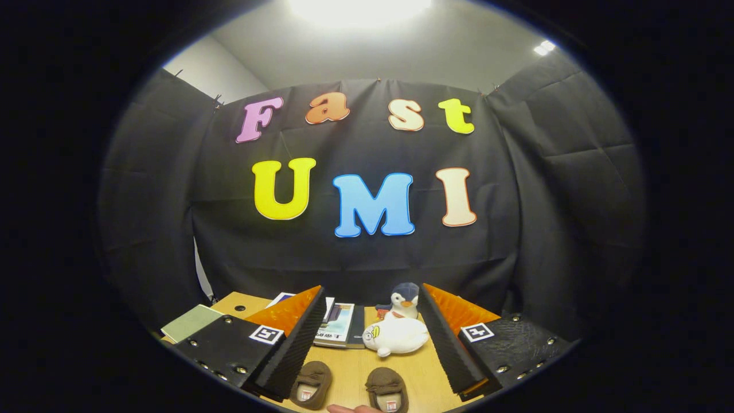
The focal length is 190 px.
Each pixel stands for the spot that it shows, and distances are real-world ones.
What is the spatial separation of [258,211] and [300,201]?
23.5 centimetres

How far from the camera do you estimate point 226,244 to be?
0.793 meters

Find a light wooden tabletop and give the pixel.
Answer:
(350,367)

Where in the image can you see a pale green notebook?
[189, 322]

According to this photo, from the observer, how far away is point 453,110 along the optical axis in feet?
2.646

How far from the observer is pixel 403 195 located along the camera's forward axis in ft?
2.656

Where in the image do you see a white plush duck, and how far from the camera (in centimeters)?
(397,336), 40.9 centimeters

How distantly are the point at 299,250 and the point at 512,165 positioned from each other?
116.9 cm

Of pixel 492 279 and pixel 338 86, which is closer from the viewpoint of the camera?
pixel 492 279

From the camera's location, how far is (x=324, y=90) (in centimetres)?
82.8

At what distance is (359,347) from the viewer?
432 mm

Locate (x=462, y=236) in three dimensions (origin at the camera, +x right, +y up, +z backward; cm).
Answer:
(40.6, -11.5, -78.3)

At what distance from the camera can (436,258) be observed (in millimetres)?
787

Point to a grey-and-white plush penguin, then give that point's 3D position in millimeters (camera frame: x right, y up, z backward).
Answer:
(405, 300), at (98, -303, -511)

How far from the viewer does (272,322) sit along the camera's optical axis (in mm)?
76

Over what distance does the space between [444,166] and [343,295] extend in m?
0.832

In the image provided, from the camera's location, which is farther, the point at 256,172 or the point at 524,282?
the point at 256,172

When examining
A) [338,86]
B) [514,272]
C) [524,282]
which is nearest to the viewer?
[524,282]

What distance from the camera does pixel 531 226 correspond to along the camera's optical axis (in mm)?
636

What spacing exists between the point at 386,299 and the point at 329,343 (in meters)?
0.425

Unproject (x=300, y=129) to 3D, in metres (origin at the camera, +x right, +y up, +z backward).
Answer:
(-0.370, 0.490, -0.818)
